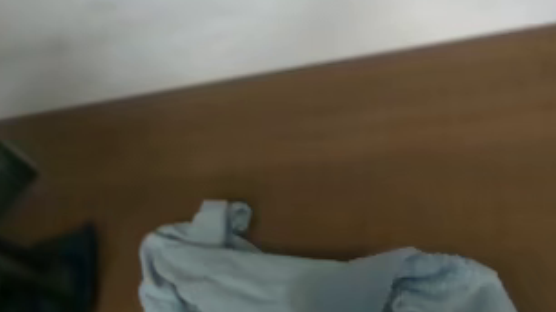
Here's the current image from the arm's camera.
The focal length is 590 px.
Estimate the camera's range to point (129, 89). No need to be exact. About 0.90 metres.
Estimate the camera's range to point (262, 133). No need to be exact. About 0.75 metres.
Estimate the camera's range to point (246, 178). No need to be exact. About 0.72 metres.
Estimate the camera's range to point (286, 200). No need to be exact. About 0.68 metres.
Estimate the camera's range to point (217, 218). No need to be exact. About 0.69 metres.
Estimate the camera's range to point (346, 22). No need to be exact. About 0.69 metres.
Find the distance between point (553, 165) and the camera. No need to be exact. About 0.54 metres.
